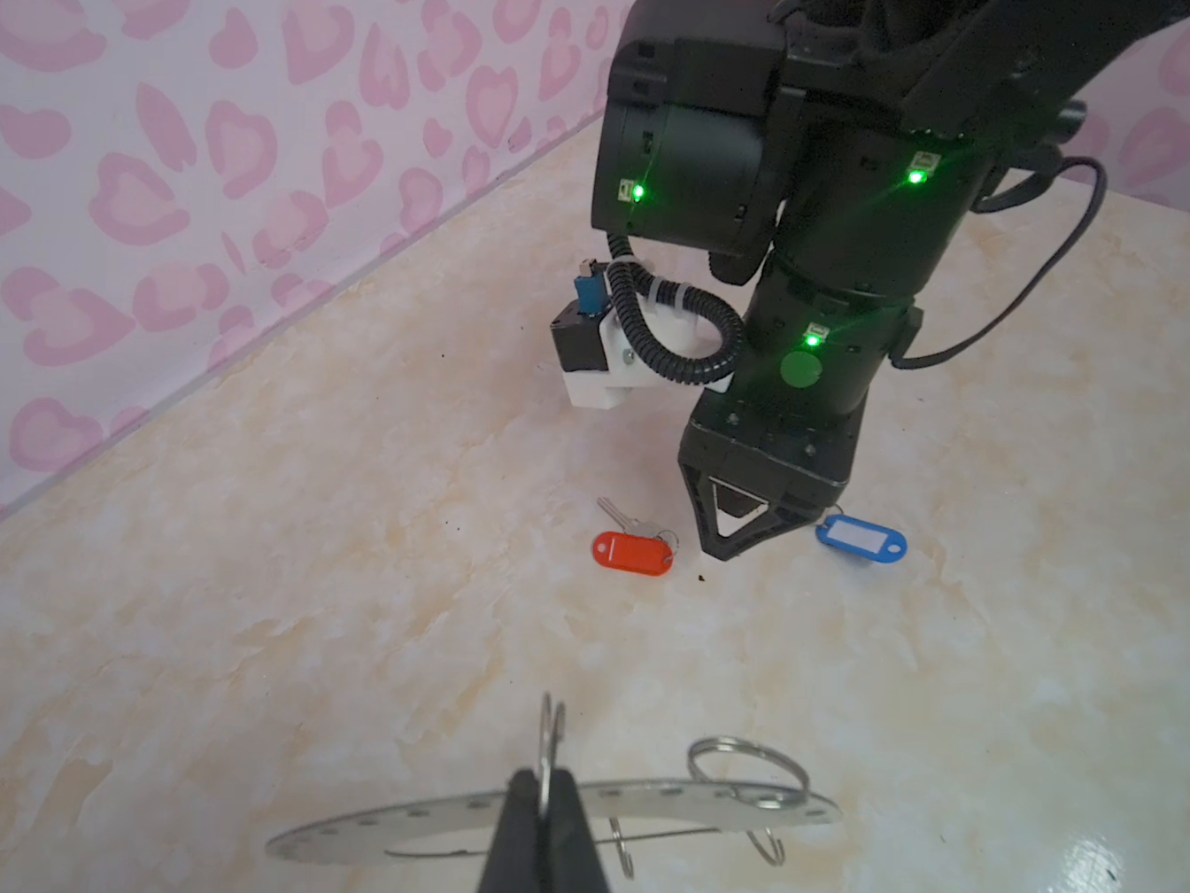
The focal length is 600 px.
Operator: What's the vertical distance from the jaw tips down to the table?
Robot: 226 mm.
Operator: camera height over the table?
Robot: 331 mm.
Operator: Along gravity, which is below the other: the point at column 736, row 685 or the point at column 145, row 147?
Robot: The point at column 736, row 685.
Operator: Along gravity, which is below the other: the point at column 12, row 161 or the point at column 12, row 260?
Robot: The point at column 12, row 260.
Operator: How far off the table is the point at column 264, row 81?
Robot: 154 mm.
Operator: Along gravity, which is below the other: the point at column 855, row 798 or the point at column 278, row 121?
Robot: The point at column 855, row 798.
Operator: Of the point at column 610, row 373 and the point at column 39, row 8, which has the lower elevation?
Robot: The point at column 610, row 373.
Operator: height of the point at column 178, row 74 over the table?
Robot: 179 mm.
